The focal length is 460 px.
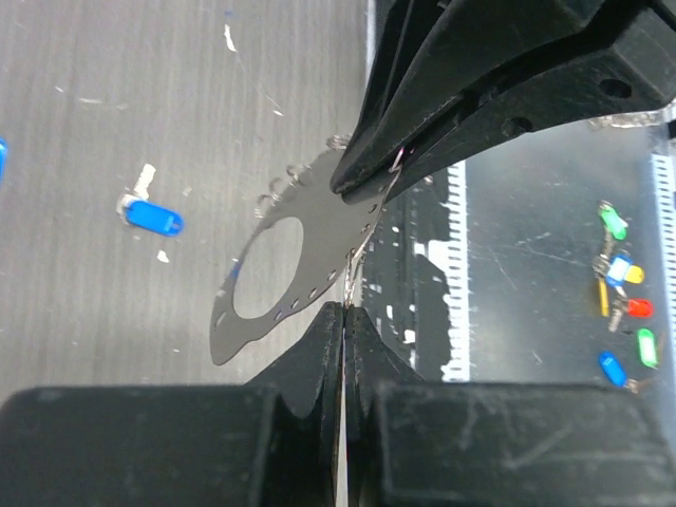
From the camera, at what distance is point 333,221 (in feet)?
0.607

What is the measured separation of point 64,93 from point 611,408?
47.7cm

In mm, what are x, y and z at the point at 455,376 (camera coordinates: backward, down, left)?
(-486, 132, -127)

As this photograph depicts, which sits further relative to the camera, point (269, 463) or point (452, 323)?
point (452, 323)

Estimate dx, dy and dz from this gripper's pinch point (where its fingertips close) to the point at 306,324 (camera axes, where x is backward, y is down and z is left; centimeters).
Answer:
(-29.3, 5.0, 3.1)

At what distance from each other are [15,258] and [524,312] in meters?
0.510

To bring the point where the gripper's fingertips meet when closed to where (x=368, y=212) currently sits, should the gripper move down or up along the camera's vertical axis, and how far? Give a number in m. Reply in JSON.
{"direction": "up", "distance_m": 0.034}

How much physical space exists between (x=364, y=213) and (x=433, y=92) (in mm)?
52

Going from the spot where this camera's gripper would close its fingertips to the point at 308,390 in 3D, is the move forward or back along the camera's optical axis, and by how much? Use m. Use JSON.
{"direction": "back", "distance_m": 0.072}

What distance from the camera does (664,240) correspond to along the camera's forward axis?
0.641 meters

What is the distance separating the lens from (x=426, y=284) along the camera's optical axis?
49.3 centimetres

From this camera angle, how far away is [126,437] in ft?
0.106

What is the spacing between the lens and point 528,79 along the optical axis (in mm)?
116

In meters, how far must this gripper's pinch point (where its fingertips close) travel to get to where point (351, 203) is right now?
0.052

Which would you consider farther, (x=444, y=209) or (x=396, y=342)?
(x=444, y=209)

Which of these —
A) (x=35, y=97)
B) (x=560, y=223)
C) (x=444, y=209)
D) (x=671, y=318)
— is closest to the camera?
(x=35, y=97)

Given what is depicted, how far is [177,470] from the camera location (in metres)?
0.031

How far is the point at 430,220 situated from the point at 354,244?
36.3 cm

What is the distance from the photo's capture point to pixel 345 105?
0.500 metres

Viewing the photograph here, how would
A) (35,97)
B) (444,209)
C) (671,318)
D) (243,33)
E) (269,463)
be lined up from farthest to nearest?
1. (671,318)
2. (444,209)
3. (243,33)
4. (35,97)
5. (269,463)

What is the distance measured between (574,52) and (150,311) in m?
0.378

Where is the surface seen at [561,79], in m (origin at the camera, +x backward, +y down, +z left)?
(-0.110, -0.042, -0.055)

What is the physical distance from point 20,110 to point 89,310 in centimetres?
18.0

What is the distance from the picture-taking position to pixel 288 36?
49.1 centimetres

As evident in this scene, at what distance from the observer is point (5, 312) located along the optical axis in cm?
36.1

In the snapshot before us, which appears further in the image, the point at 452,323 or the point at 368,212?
the point at 452,323

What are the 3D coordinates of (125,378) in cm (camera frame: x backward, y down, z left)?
(-38.1, 10.4, 17.7)
